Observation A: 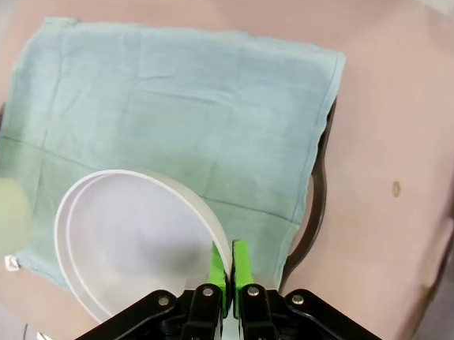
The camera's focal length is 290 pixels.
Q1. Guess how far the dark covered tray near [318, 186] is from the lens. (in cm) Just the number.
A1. 24.9

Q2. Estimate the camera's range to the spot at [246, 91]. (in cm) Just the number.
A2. 27.3

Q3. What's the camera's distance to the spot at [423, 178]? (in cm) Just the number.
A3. 26.1

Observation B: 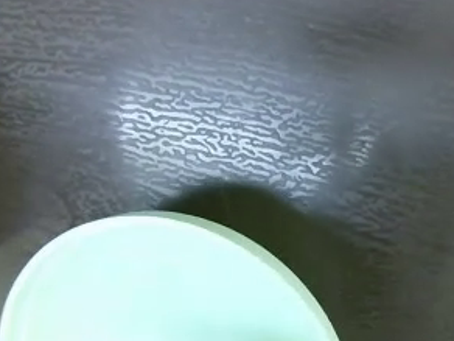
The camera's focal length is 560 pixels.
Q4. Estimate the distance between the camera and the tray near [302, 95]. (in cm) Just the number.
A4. 18.6

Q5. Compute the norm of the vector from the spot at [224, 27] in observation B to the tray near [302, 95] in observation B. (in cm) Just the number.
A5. 3.5

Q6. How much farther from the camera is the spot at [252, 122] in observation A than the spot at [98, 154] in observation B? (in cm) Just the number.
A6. 7.1

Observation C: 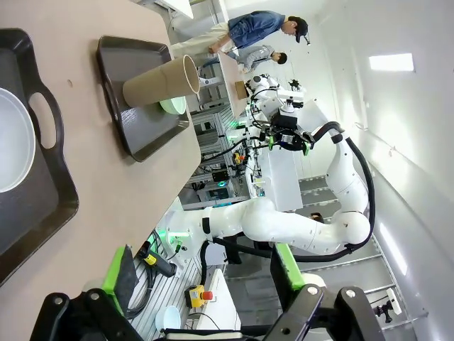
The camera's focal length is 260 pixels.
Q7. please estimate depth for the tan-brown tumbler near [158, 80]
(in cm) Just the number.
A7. 49.7

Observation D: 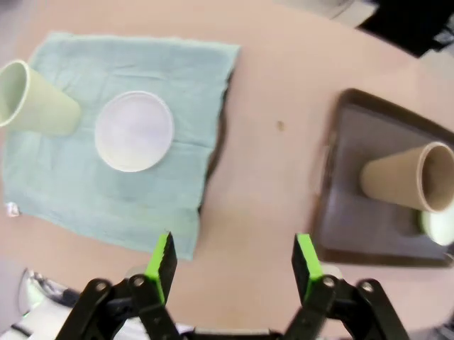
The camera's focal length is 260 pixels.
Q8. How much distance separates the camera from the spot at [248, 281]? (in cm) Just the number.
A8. 39.4

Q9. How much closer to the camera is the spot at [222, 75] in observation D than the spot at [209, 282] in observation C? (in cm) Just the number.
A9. 78.2

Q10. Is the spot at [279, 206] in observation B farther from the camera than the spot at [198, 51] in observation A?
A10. no

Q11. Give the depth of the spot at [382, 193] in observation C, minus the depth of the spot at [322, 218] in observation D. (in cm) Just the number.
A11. 288.4

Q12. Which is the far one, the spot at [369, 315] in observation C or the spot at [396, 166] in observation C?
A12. spot at [396, 166] in observation C

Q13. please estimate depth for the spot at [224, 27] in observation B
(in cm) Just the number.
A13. 18.8

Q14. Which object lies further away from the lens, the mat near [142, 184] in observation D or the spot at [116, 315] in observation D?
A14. mat near [142, 184] in observation D

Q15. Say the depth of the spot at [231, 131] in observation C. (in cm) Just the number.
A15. 257.4

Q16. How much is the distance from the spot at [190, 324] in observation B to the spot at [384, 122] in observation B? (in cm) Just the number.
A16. 9.0

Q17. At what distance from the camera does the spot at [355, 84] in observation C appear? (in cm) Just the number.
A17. 348.5

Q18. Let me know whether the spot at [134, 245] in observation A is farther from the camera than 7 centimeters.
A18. yes

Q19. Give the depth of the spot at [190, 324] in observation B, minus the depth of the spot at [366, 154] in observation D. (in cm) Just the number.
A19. -24.1

